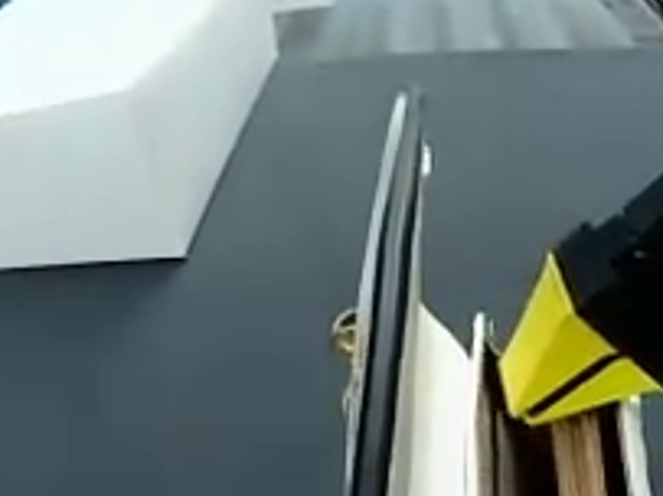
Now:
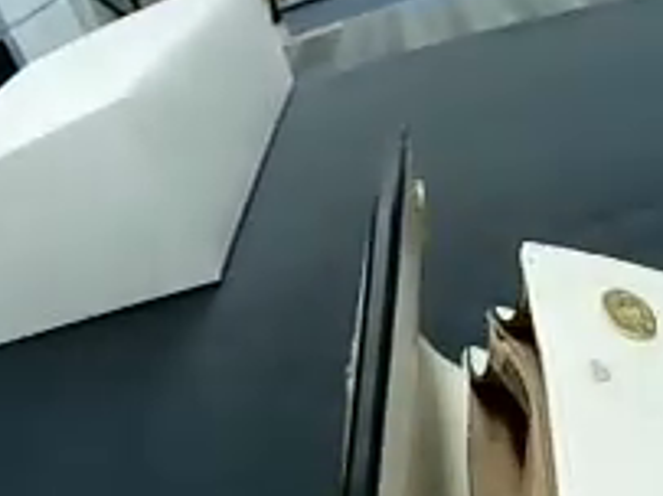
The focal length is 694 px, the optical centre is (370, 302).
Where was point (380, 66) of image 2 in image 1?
[361, 65]
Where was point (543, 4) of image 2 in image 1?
[526, 36]
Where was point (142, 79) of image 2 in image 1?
[146, 72]
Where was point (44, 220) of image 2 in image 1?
[34, 175]
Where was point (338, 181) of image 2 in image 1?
[304, 180]
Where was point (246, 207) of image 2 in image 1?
[216, 186]
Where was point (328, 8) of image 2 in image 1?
out of view
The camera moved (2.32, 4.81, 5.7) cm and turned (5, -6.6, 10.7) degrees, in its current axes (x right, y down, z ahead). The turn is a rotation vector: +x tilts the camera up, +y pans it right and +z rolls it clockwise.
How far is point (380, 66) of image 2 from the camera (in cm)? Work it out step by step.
Same point in image 1: (361, 65)
Lens distortion: too large to triangulate
Estimated depth ≈ 72.5 cm
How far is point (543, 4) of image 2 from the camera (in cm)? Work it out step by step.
Same point in image 1: (526, 36)
Lens distortion: too large to triangulate
Estimated depth ≈ 72.5 cm
